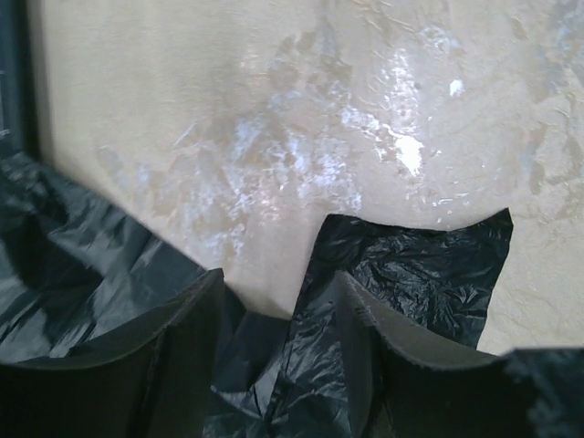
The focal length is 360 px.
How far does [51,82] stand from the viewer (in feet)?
0.76

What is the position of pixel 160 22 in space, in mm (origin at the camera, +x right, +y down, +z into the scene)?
(-88, -127, 224)

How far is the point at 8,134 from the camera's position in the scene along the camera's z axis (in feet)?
0.70

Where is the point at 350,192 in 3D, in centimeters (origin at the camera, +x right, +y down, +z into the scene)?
(3.3, -1.8, 22.0)

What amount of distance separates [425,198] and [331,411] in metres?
0.14

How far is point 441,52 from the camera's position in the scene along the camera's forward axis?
0.21 m

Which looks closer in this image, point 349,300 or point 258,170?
point 349,300

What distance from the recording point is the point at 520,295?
0.21m

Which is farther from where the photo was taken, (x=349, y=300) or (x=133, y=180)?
(x=133, y=180)

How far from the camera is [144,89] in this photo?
0.23 metres

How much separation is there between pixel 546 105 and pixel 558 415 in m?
0.23

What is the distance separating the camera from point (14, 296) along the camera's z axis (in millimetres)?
202

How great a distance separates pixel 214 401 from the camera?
227 mm

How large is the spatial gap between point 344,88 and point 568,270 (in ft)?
0.58

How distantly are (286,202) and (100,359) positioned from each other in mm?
166

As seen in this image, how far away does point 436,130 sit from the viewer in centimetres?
21.6

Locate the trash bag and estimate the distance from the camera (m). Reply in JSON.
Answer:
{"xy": [411, 274], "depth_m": 0.218}
